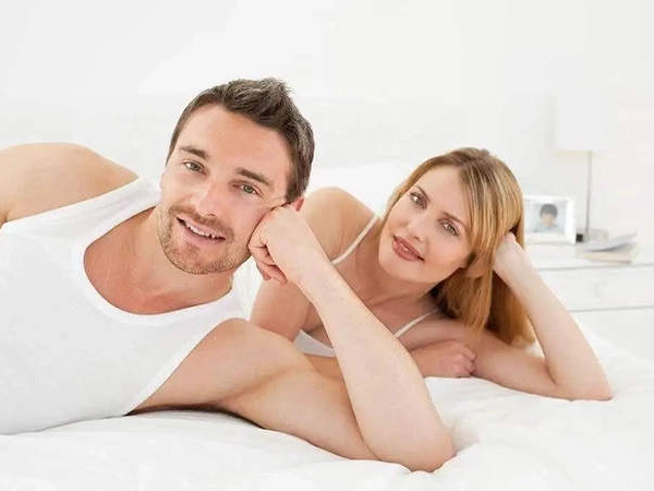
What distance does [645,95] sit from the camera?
3.63m

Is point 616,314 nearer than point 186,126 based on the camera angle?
No

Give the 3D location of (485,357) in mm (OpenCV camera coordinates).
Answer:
(364, 257, 2026)

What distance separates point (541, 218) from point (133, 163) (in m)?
1.54

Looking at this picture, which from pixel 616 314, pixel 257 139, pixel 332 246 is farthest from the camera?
pixel 616 314

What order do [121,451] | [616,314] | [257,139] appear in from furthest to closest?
[616,314] → [257,139] → [121,451]

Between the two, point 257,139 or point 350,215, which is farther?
point 350,215

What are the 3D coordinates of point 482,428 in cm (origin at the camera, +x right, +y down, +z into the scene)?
(28, 33, 158)

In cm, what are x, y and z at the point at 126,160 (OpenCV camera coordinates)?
(-68, -29, 302)

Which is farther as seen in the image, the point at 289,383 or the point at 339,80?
the point at 339,80

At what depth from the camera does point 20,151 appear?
1622mm

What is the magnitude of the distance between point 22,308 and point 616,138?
251 centimetres

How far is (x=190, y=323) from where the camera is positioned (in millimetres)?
1606

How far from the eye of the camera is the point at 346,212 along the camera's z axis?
218 cm

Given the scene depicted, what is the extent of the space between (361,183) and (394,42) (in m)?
0.79

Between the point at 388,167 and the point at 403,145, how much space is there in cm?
47

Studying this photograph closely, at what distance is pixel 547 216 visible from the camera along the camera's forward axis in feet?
11.1

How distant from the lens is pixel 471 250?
206 cm

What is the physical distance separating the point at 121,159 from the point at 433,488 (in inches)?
79.0

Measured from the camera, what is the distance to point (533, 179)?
357 cm

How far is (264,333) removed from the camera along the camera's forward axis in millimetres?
1668

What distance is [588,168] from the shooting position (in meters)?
3.62

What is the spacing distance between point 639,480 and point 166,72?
2210 mm
